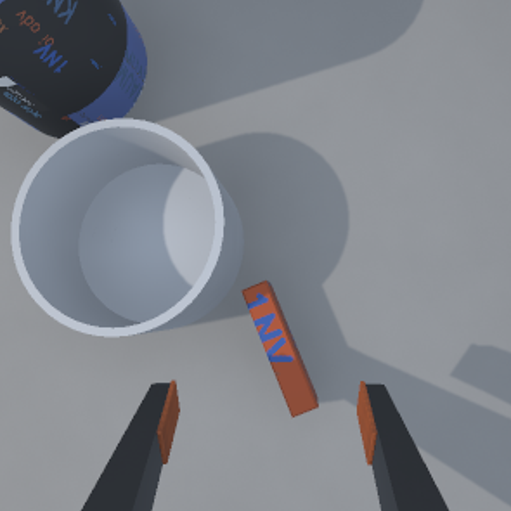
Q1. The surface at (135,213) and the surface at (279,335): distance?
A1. 8.3 cm

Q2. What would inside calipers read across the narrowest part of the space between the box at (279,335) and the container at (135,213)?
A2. 0.7 cm

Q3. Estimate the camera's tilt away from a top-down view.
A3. 10°

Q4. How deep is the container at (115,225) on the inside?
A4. 4.0 cm

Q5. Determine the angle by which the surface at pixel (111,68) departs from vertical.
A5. 0°

